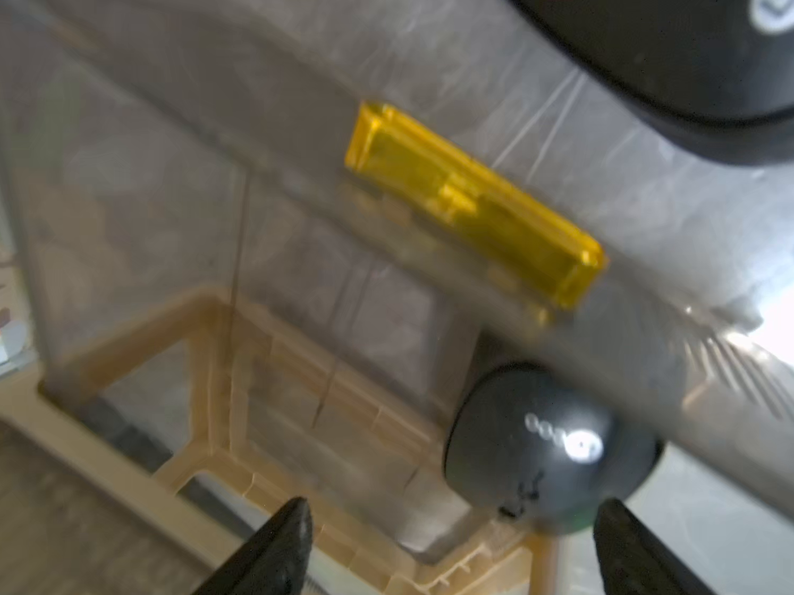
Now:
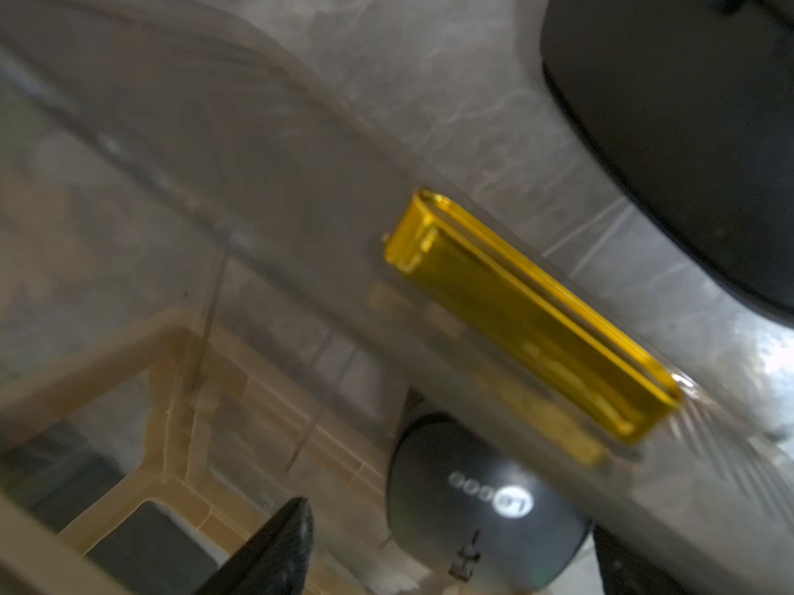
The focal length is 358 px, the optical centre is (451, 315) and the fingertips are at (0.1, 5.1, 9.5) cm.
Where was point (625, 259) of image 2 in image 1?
[583, 137]
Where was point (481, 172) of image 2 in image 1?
[442, 77]
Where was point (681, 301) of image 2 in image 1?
[639, 170]
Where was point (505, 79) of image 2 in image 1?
out of view
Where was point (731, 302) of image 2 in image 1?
[685, 157]
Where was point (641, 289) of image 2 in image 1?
[601, 166]
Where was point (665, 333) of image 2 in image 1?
[627, 209]
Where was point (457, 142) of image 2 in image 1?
[417, 50]
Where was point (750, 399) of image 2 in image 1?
[715, 265]
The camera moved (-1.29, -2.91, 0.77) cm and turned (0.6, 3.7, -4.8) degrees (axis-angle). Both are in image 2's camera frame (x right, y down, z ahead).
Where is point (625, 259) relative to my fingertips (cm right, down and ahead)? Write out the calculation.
Same point in image 1: (583, 137)
Lens distortion: small, but non-square pixels can throw off triangulation
Estimated depth: about 9.7 cm
Right of the camera = (x - centre x) * depth / focal length = (625 - 451) * 9.7 / 358 = 4.7 cm
Down from the camera = (y - centre y) * depth / focal length = (259 - 315) * 9.7 / 358 = -1.5 cm
From the fingertips = (right, down, depth) - fingertips = (4.7, -1.5, 9.7) - (0.1, 5.1, 9.5) = (4.6, -6.6, 0.2) cm
Between the fingers? no
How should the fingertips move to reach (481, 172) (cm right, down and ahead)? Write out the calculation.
Same point in image 1: (442, 77)
Lens distortion: small
Corrected for the turn = (442, 77) rotated by (-0.6, -3.7, 4.8) degrees = (439, 81)
Parallax in y = 81 - 172 = -91 px
Pixels from centre = 81 - 315 = -234 px
Depth = (focal length * move down - pixels from centre * move ahead) / parallax = (358 * (-2.91) - (-234) * 0.77) / (-91) = (-1041.78 - (-180.18)) / (-91) = -861.6 / (-91) = 9.5 cm
Right of the camera: about 0.8 cm
Down from the camera: about -3.5 cm
From the fingertips = (right, down, depth) - fingertips = (0.8, -3.5, 9.5) - (0.1, 5.1, 9.5) = (0.7, -8.6, 0.0) cm
Between the fingers? no
